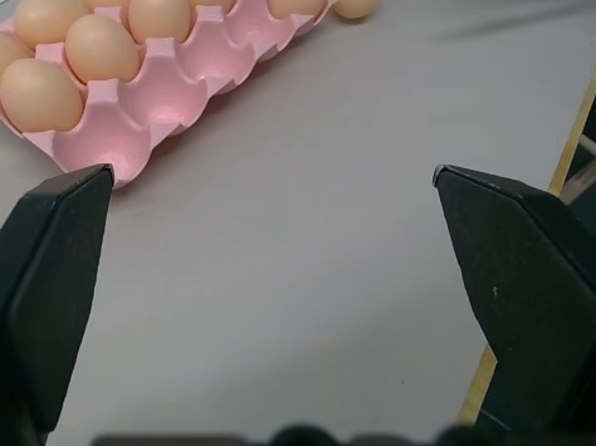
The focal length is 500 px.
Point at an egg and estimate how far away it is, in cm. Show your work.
Pixel: (42, 101)
Edge pixels: (0, 95), (79, 95)
Size in pixels = 79 - 0 = 79 px
Physical size ≈ 3.8 cm
Depth = focal length × physical size / size in pixels = 500 × 3.8 / 79 = 24.1 cm
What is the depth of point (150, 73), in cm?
27.8
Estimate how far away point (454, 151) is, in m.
0.293
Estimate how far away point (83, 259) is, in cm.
8.4
